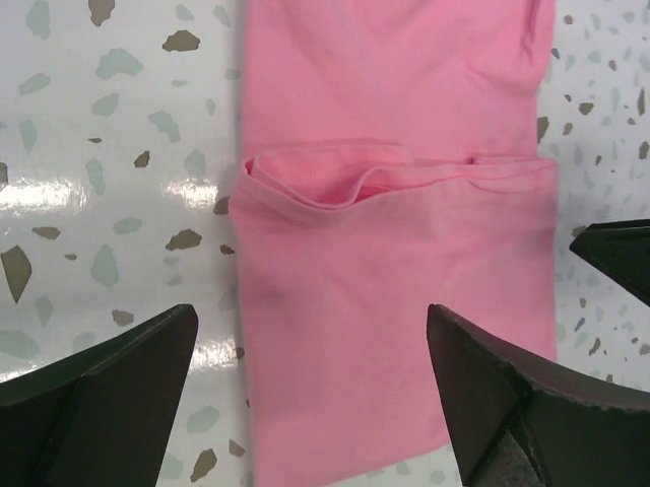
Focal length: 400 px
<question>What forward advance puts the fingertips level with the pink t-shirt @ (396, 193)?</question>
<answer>10.5 cm</answer>
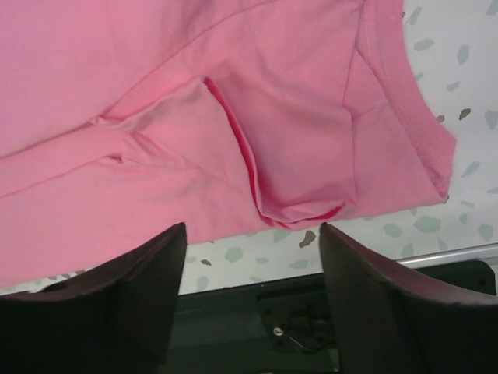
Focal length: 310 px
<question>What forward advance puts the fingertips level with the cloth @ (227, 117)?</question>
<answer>11.5 cm</answer>
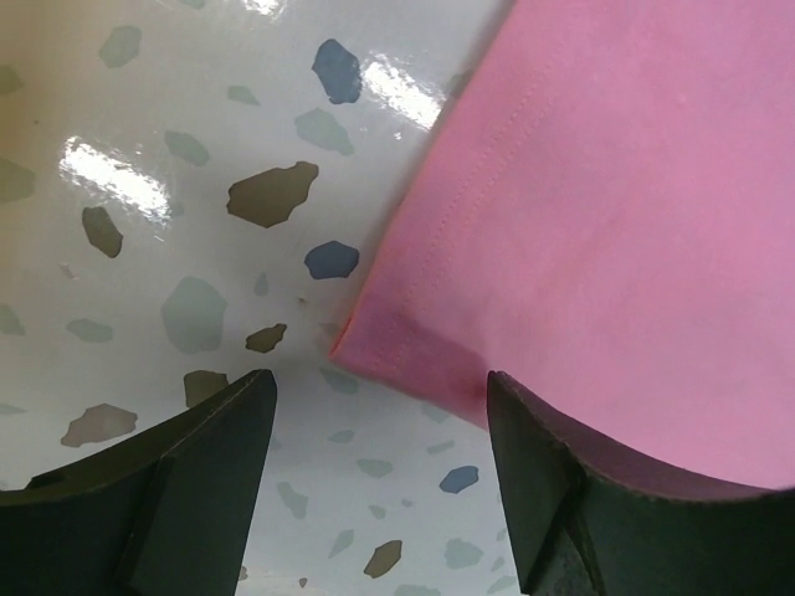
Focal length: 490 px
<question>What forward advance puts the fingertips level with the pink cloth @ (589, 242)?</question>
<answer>4.1 cm</answer>
